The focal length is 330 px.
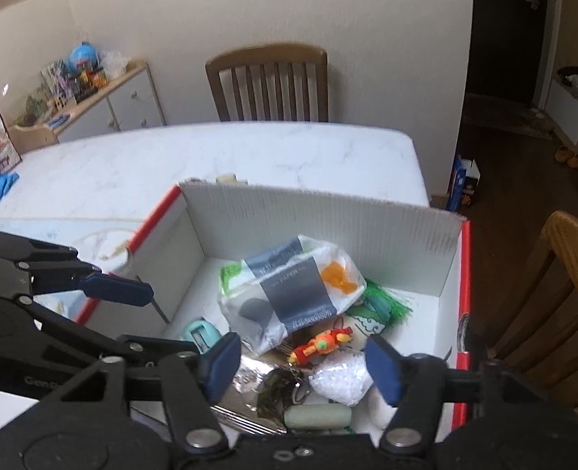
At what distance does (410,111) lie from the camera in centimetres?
121.7

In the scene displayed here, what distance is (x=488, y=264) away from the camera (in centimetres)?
124.0

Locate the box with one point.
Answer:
[442, 285]

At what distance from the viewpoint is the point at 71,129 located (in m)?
0.90

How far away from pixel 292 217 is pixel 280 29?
1076 millimetres

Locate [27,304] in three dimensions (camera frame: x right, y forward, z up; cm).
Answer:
(-12.7, 12.4, -3.0)

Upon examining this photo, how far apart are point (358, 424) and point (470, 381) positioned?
0.651 ft

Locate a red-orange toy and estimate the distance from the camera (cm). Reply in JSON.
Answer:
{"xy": [324, 343], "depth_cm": 23.5}

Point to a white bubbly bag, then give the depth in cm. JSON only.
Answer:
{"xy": [342, 377], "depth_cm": 23.2}

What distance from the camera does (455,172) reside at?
137.7cm

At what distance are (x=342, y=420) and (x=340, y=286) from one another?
0.11 m

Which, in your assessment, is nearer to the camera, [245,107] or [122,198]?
[122,198]

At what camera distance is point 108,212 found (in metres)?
0.51

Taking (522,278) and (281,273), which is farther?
(522,278)

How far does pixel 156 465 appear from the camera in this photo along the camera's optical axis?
4.4 centimetres

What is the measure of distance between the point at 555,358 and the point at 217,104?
5.148ft

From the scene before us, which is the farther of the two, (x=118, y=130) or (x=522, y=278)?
(x=118, y=130)

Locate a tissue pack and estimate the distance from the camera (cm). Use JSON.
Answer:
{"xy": [290, 290], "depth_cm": 25.8}

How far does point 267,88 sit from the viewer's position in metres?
1.22

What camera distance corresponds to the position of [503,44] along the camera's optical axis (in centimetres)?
199.9

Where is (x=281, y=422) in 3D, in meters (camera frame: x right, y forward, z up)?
(-0.007, 0.232, -0.144)
